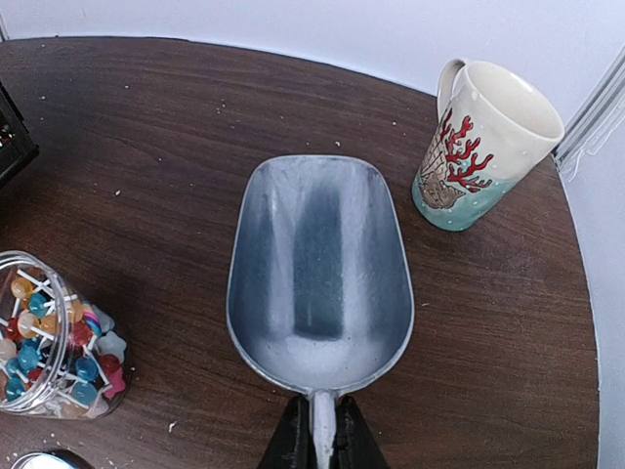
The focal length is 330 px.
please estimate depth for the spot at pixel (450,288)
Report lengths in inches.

10.7 in.

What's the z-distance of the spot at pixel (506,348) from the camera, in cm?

24.7 cm.

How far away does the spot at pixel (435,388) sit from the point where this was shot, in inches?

8.8 in.

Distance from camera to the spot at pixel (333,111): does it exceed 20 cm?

Yes.

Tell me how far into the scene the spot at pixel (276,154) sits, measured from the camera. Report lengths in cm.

31.8 cm.

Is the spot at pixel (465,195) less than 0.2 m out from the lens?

No.

